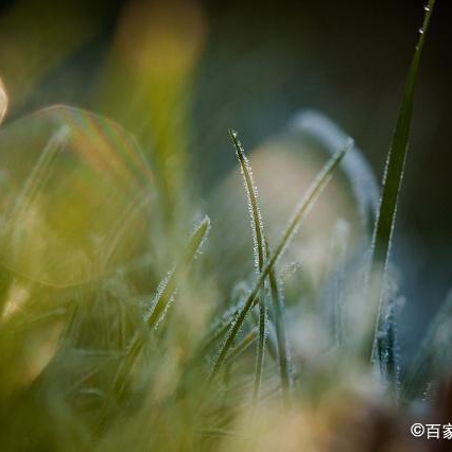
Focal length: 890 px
- Is it more than 20 cm from the camera to the curved grass blade near (x=271, y=279)?
- No.
- Estimate the camera's range to the spot at pixel (x=157, y=388). No need to be exact.
- Approx. 13 cm.
- Work out how far the spot at pixel (x=148, y=379) is from the camera's viewpoint. No need to be exact.
- Approx. 13 cm.
